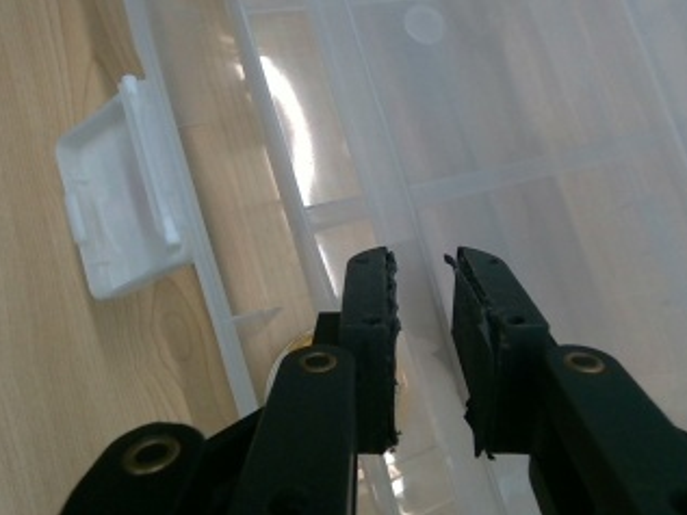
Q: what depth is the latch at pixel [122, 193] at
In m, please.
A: 0.19 metres
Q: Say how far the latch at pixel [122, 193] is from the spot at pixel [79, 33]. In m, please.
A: 0.14 metres
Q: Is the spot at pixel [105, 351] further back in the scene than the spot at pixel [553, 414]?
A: Yes
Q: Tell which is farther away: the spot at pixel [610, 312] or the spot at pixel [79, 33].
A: The spot at pixel [79, 33]
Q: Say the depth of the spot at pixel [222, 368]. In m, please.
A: 0.24 metres
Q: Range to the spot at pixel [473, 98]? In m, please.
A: 0.20 metres
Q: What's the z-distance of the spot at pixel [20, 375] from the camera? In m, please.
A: 0.22 metres
